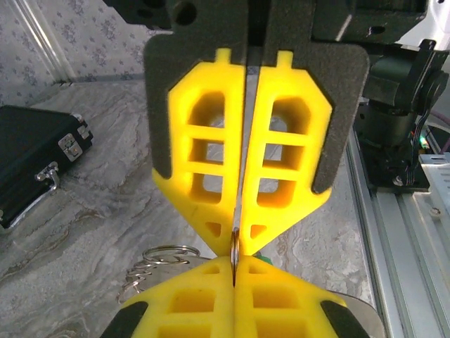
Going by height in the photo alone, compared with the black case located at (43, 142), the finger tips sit lower.
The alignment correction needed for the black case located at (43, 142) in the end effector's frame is 28 cm left and 7 cm down.
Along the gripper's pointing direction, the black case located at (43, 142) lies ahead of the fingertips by 31 cm.
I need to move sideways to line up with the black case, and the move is 28 cm left.
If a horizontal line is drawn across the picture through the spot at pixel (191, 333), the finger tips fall above it.
